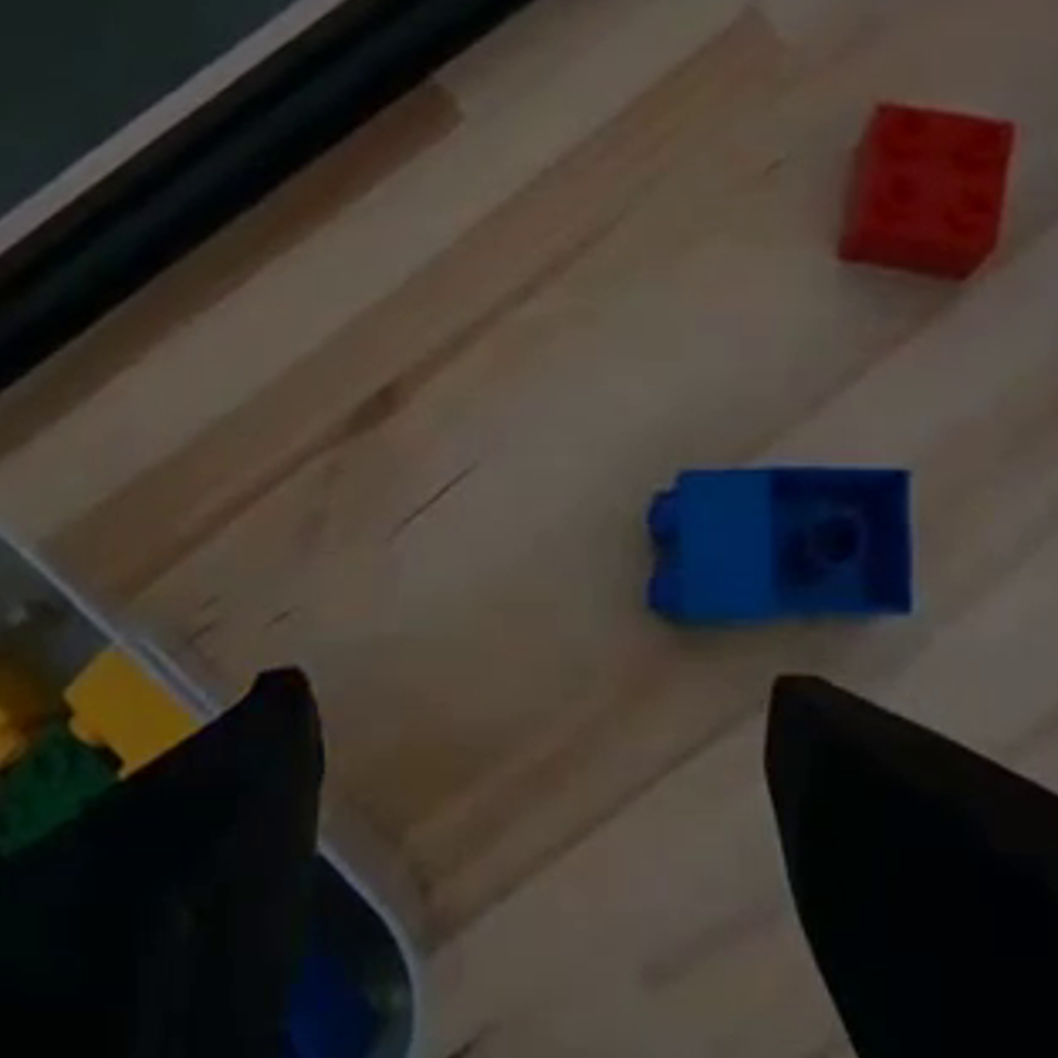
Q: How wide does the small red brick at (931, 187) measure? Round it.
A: approx. 0.03 meters
